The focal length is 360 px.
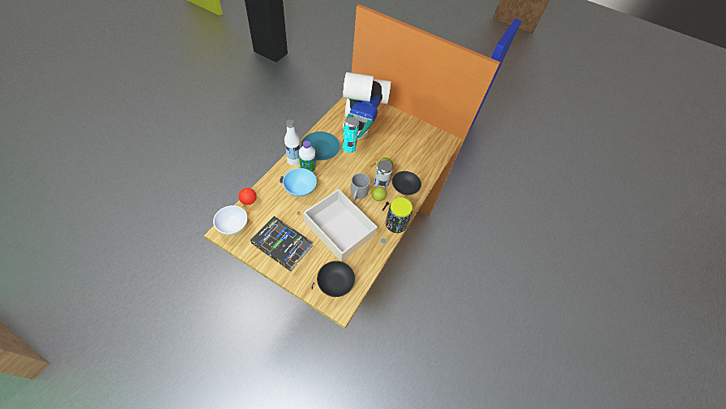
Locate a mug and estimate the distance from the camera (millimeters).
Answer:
(360, 182), 1564 millimeters

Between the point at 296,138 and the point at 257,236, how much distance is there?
1.407ft

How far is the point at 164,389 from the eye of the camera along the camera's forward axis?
67.29 inches

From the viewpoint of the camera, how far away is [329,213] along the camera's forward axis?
1483 millimetres

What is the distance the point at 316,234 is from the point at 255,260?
247 mm

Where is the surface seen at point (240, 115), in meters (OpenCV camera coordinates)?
(-0.926, -0.669, 2.730)

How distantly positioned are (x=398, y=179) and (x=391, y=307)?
0.805 metres

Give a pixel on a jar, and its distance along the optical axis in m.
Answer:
(399, 215), 1.353 m

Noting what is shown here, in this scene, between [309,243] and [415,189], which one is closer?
[309,243]

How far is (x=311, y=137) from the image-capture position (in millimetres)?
1689

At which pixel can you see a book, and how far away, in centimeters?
(282,243), 135.9 centimeters

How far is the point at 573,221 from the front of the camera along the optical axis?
8.079 ft

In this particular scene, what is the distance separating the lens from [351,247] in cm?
133.3

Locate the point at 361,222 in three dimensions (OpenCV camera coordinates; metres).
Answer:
(-0.005, 0.074, 1.466)

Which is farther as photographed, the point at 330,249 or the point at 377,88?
the point at 377,88

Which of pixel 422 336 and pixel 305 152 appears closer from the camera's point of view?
pixel 305 152

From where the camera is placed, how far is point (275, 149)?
2578 mm

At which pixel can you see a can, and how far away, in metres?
[350,135], 1.324 metres

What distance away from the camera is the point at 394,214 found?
1367 millimetres

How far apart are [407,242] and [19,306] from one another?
2.101 metres

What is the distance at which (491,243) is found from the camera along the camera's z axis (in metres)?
2.309
